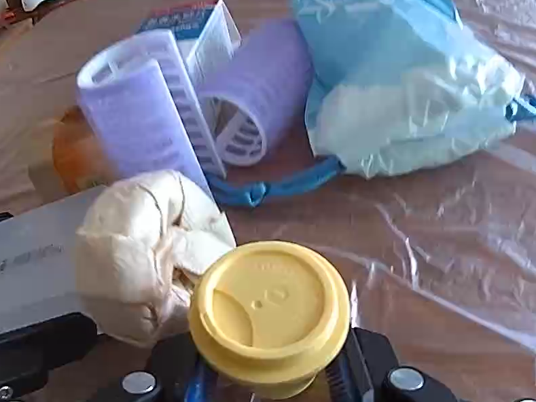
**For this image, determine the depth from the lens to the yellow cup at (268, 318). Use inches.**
around 3.5in

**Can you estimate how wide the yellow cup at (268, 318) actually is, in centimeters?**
around 3.5cm

